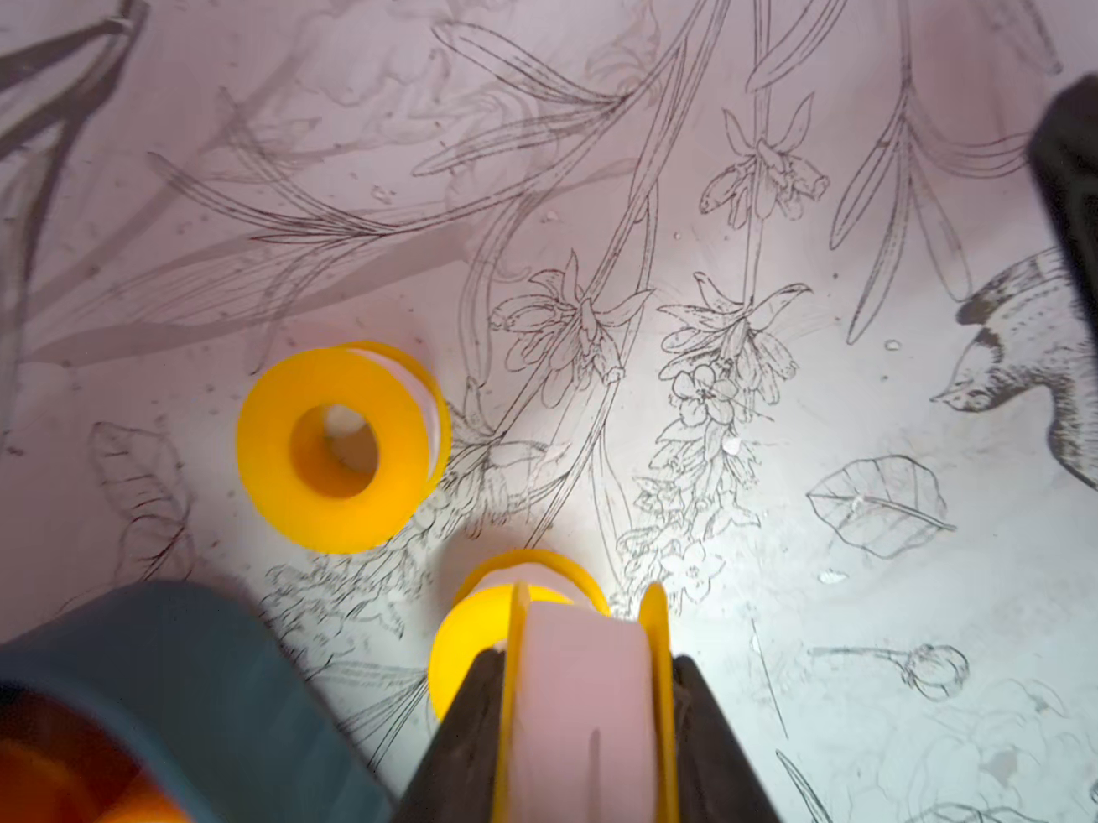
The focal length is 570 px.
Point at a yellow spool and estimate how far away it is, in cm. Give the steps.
Position in the image: (337, 510)
Edge pixels: (325, 348), (364, 549)
Size in pixels = √((364 − 325)² + (549 − 348)²) = 205 px
Real size ≈ 5.7 cm
Depth = focal length × real size / size in pixels = 570 × 5.7 / 205 = 15.8 cm
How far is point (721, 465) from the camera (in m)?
0.189
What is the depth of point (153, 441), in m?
0.191
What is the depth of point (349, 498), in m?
0.168
